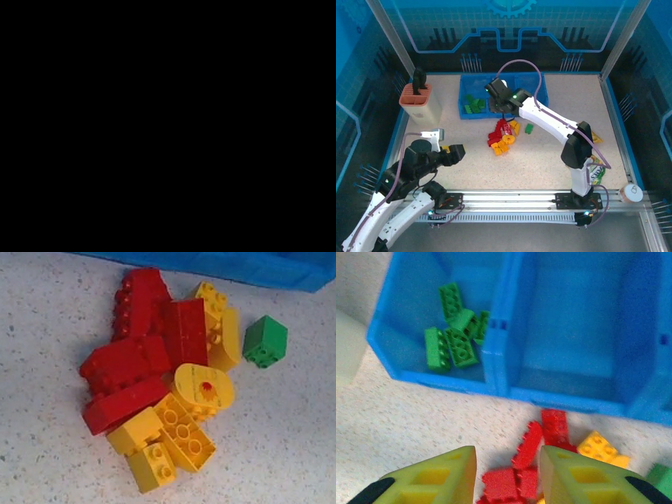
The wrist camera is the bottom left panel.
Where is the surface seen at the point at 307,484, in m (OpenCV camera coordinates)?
(0.141, 0.108, 0.459)

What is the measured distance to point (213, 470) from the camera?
1.327 feet

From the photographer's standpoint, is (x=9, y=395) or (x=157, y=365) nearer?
(x=9, y=395)

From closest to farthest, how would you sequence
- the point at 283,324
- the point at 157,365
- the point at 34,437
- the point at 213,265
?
the point at 34,437 < the point at 157,365 < the point at 213,265 < the point at 283,324

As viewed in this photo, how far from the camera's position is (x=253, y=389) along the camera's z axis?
18.65 inches

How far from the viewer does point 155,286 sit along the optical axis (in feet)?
1.401

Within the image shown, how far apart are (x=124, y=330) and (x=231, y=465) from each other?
0.511ft

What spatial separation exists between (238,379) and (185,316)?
10.0 cm

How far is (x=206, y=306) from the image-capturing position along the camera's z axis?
0.428 meters

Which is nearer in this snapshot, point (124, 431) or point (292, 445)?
point (124, 431)

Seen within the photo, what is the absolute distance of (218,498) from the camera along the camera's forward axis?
1.293 feet

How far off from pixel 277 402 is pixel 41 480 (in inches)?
10.53

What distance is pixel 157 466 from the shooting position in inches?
13.47

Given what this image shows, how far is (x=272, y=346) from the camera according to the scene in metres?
0.467

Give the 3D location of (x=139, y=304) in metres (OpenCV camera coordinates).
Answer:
(-0.024, -0.063, 0.396)

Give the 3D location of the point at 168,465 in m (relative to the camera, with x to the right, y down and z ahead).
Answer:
(0.001, 0.069, 0.360)

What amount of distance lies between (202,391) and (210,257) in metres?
0.138

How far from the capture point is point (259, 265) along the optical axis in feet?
1.578

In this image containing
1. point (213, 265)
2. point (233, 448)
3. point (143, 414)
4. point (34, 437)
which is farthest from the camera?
point (213, 265)

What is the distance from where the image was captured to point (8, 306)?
36.4 centimetres

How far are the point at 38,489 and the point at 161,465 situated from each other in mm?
91

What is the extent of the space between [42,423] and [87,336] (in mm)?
91

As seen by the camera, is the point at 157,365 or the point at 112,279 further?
the point at 112,279
